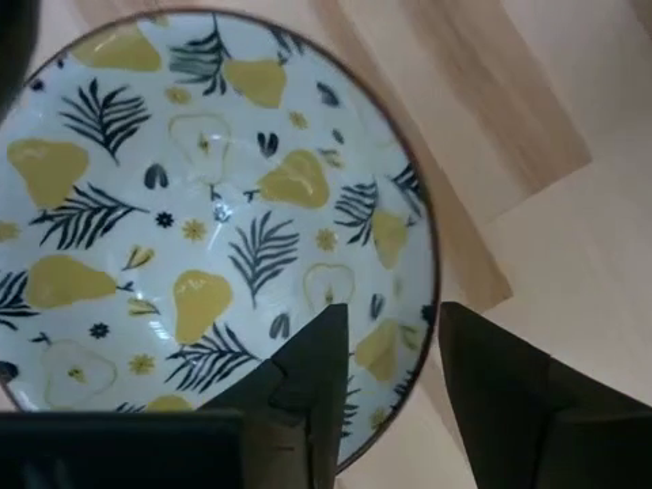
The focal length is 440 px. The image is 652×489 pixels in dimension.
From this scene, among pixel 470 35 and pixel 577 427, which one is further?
pixel 470 35

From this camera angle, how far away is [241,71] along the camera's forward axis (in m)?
0.117

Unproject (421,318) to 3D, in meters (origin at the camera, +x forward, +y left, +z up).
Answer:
(0.100, -0.022, -0.017)

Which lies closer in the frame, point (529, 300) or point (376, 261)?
point (376, 261)

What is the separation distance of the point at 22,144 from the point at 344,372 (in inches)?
4.10

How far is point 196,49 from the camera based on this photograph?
0.115 m

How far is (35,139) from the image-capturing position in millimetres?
123

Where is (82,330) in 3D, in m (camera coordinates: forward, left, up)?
(0.139, 0.074, -0.026)

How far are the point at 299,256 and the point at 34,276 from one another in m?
0.078

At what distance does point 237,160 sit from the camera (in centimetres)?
14.9

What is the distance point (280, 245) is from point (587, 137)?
10.9 centimetres

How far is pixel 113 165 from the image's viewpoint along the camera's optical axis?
14.2 cm

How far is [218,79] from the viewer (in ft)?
0.401

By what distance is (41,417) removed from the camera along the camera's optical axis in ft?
0.122

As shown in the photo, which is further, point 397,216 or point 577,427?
point 397,216

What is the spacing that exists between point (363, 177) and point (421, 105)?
0.047 metres

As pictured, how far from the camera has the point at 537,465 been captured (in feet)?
0.196

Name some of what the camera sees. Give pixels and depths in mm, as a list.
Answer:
- patterned bowl [198, 216]: 159 mm
